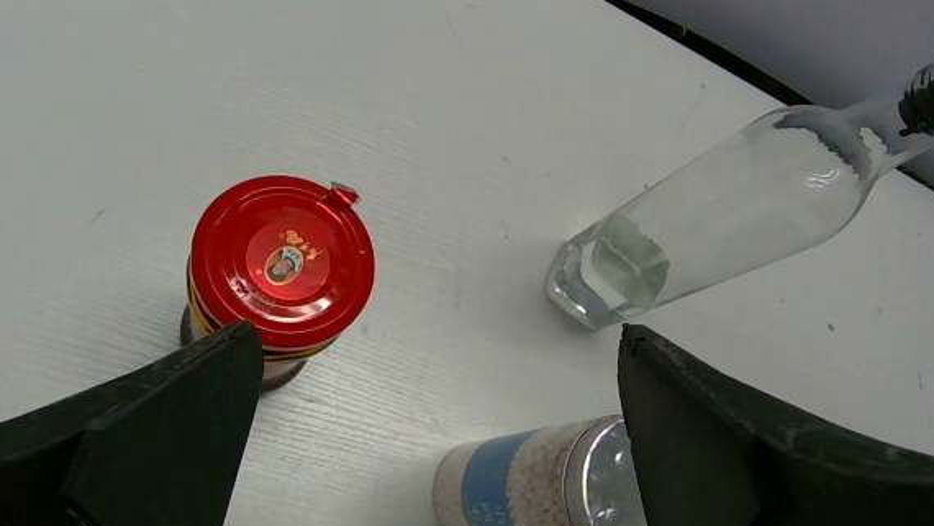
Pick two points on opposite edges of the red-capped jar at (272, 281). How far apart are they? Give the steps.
True size ≈ 6.2 cm
Edge pixels: (189, 269), (367, 296)
Size in the image = √((367 − 189)² + (296 − 269)²) = 180 px
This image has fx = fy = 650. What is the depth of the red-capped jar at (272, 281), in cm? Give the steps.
Depth = focal length × true size ÷ size in the image = 650 × 6.2 ÷ 180 = 22.4 cm
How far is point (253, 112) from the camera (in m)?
0.393
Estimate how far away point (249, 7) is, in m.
0.415
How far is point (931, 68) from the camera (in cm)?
23.6
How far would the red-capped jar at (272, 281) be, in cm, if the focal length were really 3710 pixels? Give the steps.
Depth = focal length × true size ÷ size in the image = 3710 × 6.2 ÷ 180 = 127.8 cm
